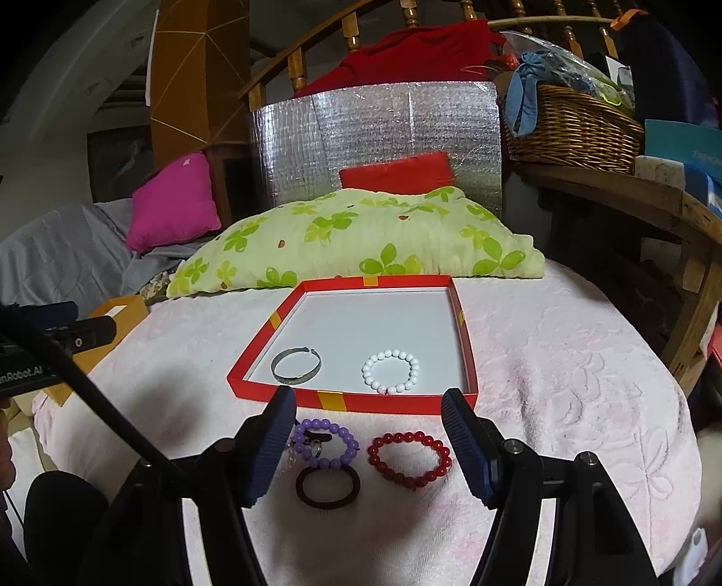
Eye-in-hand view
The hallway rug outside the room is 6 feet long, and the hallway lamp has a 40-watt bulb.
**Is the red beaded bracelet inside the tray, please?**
No, the red beaded bracelet is lying outside the tray.

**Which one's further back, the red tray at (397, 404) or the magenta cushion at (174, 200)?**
the magenta cushion

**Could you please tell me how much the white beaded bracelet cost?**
The photo can't show its price.

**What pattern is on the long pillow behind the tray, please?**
Green and yellow leaves or flowers

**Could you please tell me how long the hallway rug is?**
6 feet

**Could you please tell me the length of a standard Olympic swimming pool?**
50 metres

